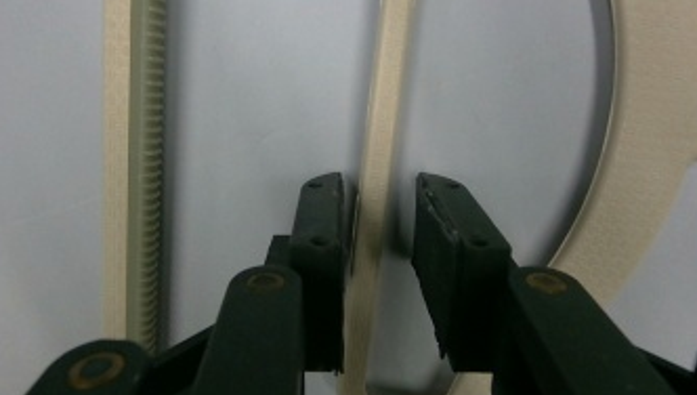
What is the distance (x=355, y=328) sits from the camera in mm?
111

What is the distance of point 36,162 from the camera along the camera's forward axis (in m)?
0.102

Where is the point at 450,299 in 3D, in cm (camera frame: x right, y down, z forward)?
(1.6, 1.6, 7.1)

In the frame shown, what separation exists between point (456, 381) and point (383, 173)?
55mm

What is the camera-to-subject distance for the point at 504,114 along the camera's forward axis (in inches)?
3.95

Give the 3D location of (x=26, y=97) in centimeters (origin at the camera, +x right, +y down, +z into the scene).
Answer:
(-7.3, -2.3, 10.0)

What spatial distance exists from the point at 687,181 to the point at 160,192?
119mm

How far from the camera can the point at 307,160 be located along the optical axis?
0.103 meters

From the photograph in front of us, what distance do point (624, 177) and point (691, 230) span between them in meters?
0.020

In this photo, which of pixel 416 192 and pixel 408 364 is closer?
pixel 416 192

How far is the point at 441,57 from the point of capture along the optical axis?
0.322ft

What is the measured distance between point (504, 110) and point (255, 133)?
0.183 ft

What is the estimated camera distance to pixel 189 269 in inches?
4.26

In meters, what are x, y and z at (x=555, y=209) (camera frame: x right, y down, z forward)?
(0.047, 0.003, 0.105)

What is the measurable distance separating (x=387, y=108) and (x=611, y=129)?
50mm

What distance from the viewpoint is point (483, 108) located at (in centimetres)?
10.0

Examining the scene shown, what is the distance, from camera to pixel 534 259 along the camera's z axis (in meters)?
0.101

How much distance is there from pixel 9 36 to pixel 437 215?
0.328ft

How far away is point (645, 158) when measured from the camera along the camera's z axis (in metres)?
0.100
